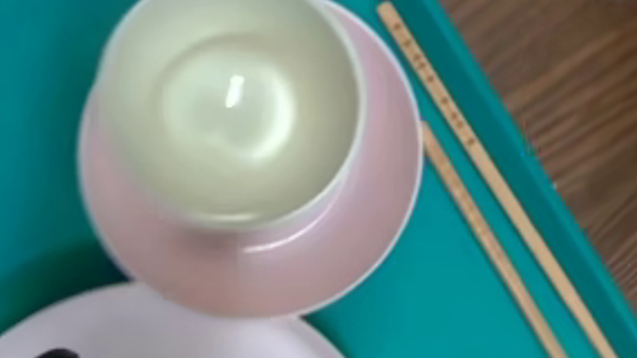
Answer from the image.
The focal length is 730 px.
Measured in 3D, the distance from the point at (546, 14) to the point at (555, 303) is 5.2in.
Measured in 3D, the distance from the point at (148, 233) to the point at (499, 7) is 7.1in.
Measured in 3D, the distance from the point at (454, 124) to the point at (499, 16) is 2.1in.
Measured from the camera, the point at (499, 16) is 12.5in away.
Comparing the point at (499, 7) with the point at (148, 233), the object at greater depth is the point at (499, 7).
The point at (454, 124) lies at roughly 12.3in from the camera.
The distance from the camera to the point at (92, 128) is 9.8in.
